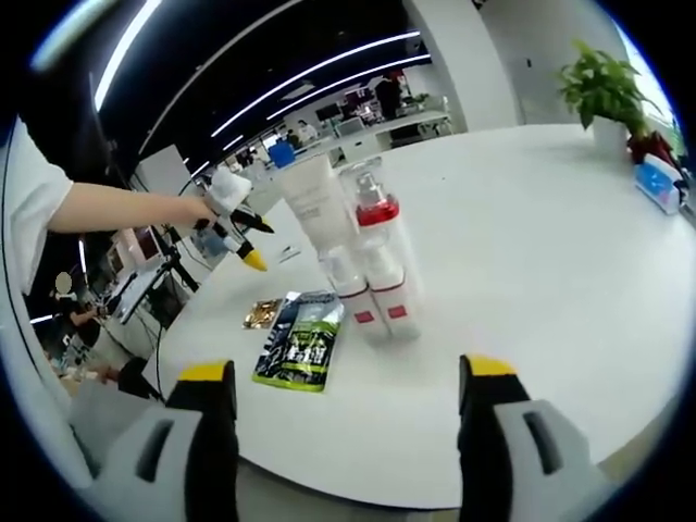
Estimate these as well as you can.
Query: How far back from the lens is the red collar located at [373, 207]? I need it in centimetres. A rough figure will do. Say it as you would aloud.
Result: Nineteen centimetres.
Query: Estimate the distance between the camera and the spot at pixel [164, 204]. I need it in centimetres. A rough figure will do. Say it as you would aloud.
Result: Thirty centimetres.
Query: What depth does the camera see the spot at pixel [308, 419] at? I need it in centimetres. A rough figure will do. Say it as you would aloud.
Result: Eighteen centimetres.
